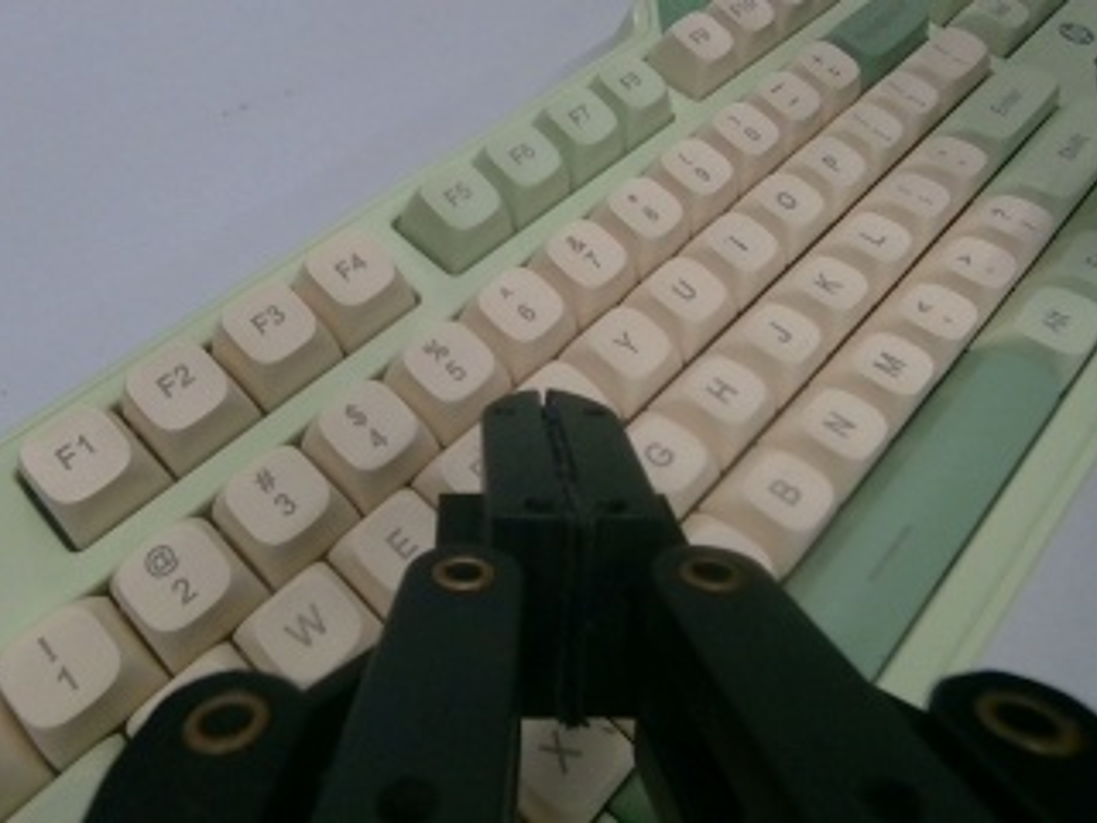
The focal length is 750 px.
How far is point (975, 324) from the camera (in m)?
0.147
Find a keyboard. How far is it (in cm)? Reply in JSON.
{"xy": [803, 238], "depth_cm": 16.1}
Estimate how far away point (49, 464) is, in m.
0.117
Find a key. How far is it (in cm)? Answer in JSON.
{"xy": [282, 516], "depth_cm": 11.7}
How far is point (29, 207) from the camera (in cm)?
20.5
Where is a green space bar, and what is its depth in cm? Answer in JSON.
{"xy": [872, 567], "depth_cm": 11.9}
